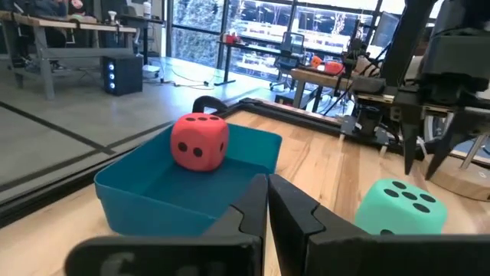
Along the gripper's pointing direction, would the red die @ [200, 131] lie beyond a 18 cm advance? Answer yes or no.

Yes

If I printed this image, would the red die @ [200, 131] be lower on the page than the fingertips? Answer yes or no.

No

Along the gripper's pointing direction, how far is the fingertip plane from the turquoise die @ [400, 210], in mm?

138

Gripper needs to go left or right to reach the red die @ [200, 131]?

left

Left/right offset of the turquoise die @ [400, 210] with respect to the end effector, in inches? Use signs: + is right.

6.4

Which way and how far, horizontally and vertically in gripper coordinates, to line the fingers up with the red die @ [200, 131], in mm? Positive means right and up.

(-84, -65)

